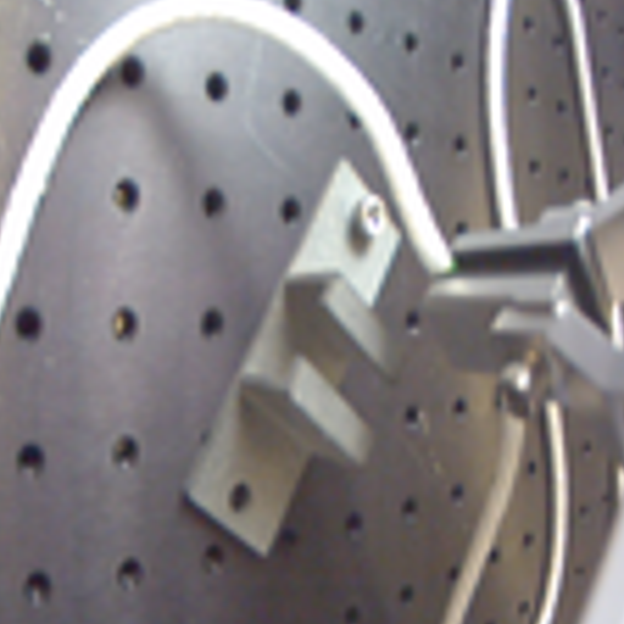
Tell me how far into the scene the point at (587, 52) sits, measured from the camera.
27 cm.
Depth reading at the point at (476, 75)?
22 cm.
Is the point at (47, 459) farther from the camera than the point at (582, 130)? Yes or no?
No.
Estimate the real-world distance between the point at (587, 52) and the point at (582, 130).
3 cm.
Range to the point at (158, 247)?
15 cm.
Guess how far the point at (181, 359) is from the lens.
15 cm.
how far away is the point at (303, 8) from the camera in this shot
17 cm.
